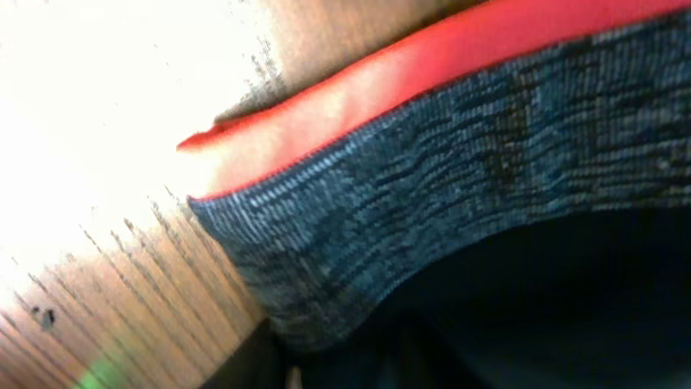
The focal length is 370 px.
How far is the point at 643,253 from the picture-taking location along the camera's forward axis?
85 millimetres

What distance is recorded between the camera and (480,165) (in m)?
0.07

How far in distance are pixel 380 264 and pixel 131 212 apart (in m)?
0.05

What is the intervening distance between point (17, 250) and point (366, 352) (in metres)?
0.08

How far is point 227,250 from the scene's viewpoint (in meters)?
0.08

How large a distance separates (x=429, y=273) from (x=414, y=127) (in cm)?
3.7

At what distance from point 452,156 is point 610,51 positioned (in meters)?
0.03

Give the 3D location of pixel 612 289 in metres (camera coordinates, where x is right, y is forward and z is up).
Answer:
(0.064, 0.088, -0.023)

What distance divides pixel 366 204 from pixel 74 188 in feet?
0.19

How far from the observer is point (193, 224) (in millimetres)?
79

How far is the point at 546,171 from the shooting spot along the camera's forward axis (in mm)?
76

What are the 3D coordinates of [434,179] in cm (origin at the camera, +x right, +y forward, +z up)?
(1.8, 7.4, 0.3)

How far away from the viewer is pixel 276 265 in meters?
0.08

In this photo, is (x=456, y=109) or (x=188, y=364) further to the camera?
(x=188, y=364)

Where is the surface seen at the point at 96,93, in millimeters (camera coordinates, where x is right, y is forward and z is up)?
(-45, 65, 18)

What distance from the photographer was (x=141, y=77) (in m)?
0.07

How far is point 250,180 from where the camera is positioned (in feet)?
0.22

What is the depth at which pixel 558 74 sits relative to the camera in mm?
66

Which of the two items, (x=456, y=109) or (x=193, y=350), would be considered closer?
(x=456, y=109)

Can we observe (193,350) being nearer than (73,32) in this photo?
No

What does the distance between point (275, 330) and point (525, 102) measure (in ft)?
0.23
